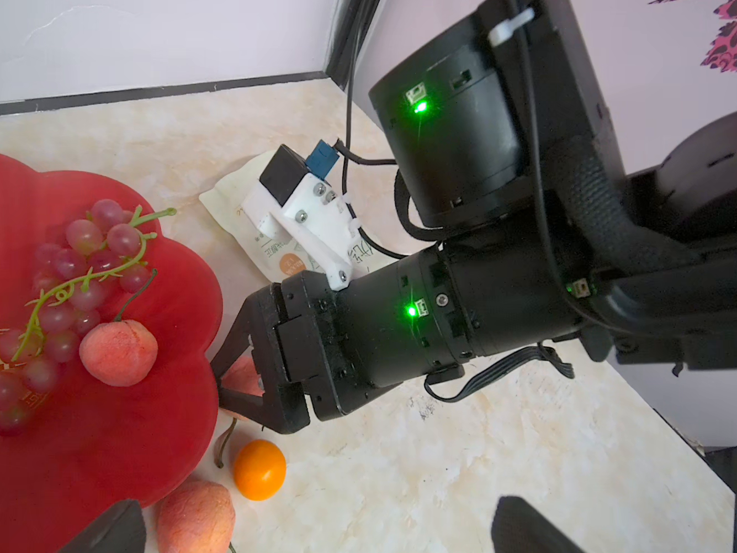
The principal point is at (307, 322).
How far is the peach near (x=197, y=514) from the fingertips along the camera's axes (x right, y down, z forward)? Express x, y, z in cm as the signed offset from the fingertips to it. (-6.0, 4.6, 9.6)
